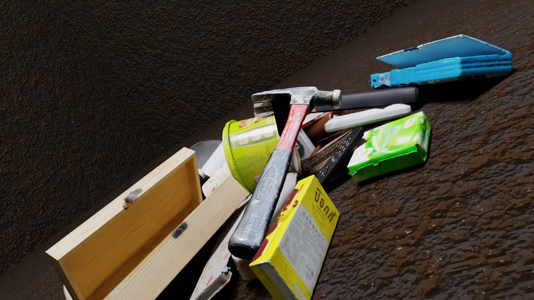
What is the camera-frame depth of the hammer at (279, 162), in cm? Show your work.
Edge pixels: (334, 89), (238, 258)
Real span across the line of sight ≈ 25.9 cm
Span in the image = √((334 - 238)² + (258 - 89)²) = 194 px
Focal length ≈ 380 px
Depth = focal length · real span / span in the image = 380 · 25.9 / 194 = 50.7 cm
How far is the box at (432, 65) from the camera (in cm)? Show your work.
Edge pixels: (371, 75), (512, 59)
Real span across the line of sight ≈ 23.4 cm
Span in the image = √((512 - 371)² + (75 - 59)²) = 142 px
Depth = focal length · real span / span in the image = 380 · 23.4 / 142 = 62.6 cm
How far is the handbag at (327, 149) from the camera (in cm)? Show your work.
Edge pixels: (301, 167), (353, 130)
Real span across the line of sight ≈ 10.8 cm
Span in the image = √((353 - 301)² + (167 - 130)²) = 64 px
Depth = focal length · real span / span in the image = 380 · 10.8 / 64 = 64.1 cm
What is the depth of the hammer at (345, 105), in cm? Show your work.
Edge pixels: (254, 113), (418, 93)
Real span across the line of sight ≈ 30.4 cm
Span in the image = √((418 - 254)² + (113 - 93)²) = 165 px
Depth = focal length · real span / span in the image = 380 · 30.4 / 165 = 70.0 cm
